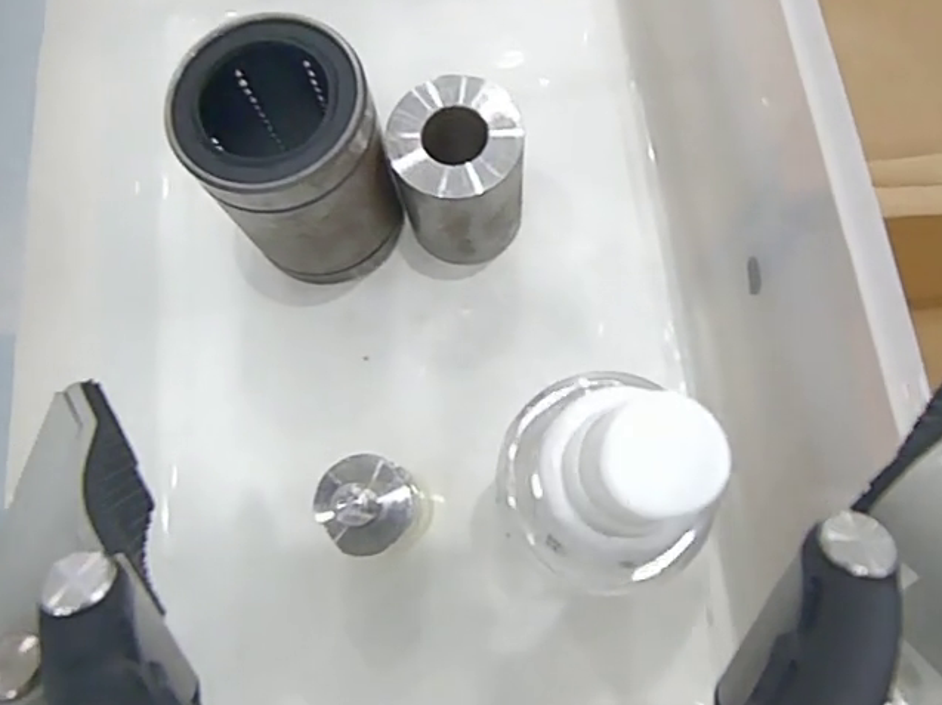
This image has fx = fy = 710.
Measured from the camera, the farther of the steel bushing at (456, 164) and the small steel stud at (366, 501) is the steel bushing.
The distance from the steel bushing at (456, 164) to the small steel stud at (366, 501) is 10 cm.
